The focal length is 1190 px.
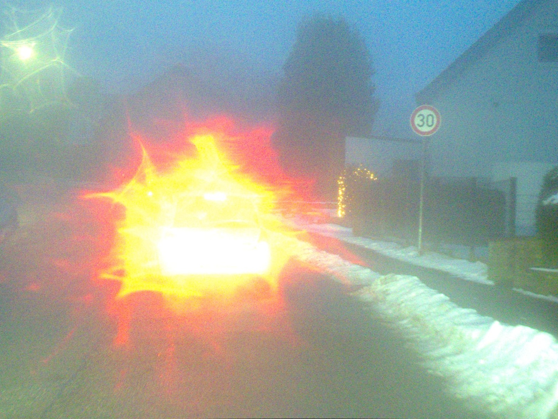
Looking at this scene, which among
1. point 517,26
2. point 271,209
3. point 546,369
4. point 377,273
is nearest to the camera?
point 546,369

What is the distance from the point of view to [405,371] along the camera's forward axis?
988cm

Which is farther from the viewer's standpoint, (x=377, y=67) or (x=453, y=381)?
(x=377, y=67)

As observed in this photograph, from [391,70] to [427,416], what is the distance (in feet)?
50.5

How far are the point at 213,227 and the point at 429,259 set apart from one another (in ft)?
24.0

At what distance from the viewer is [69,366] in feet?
33.1

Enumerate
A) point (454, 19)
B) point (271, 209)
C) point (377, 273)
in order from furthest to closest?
point (454, 19) → point (377, 273) → point (271, 209)

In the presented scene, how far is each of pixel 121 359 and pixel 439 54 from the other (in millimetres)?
13548

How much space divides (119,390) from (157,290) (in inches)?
274

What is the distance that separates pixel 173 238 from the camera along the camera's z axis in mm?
15983

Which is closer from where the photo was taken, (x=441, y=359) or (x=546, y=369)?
(x=546, y=369)

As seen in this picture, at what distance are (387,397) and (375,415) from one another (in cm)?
79

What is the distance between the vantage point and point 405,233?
88.1 feet

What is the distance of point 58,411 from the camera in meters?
8.02

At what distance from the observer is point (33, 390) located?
9.01 m

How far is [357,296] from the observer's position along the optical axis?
53.6 feet

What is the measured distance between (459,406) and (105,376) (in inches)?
116

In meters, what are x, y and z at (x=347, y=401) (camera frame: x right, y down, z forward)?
(0.48, 1.34, 8.42)

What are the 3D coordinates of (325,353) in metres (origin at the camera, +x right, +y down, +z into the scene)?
(0.42, 1.29, 10.81)

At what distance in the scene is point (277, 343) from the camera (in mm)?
11374

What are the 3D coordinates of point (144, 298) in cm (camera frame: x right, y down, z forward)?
(-182, 119, 1612)

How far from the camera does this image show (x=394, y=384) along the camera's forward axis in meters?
9.19

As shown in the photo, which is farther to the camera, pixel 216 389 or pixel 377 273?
pixel 377 273
